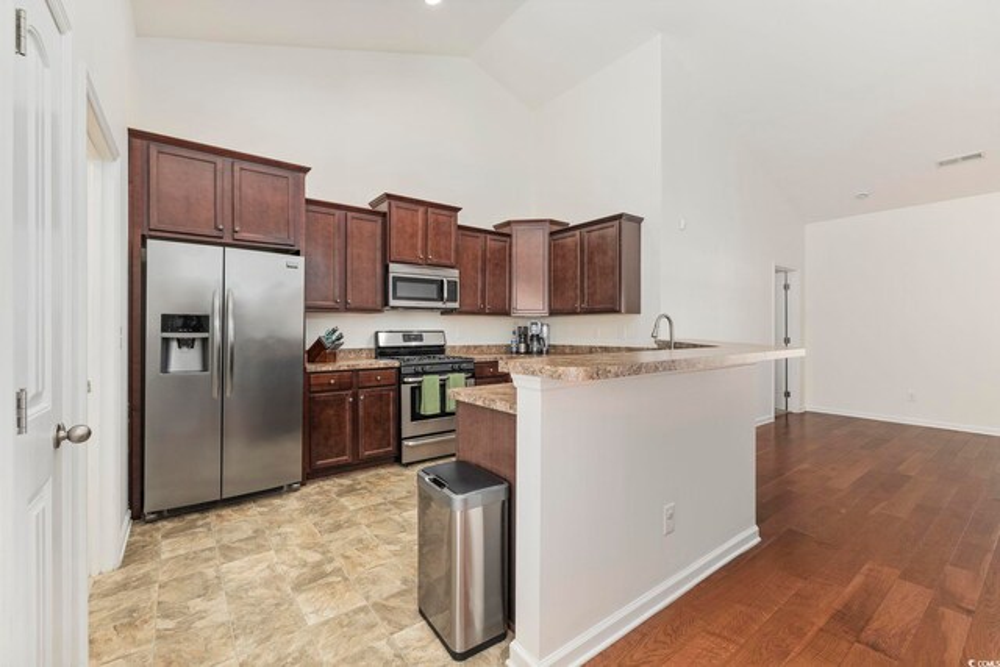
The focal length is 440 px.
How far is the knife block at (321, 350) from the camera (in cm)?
383.0
